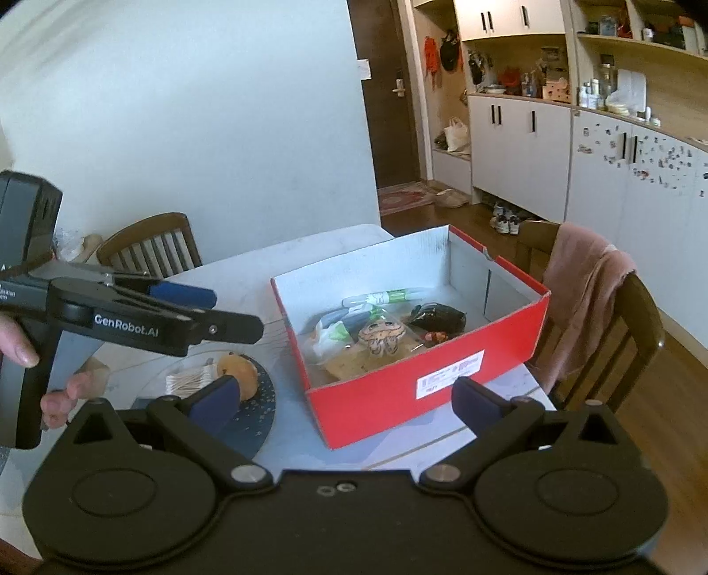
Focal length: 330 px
Depth comparison of the red shoebox at <469, 350> and the black packet at <438, 316>: the farther is the black packet.
The range from the camera to the pale packet at <188, 381> is three hundred ninety-three millimetres.
The distance separating the pink towel at <584, 283> and the black packet at <438, 316> is roughly three hundred forty-seven millimetres.
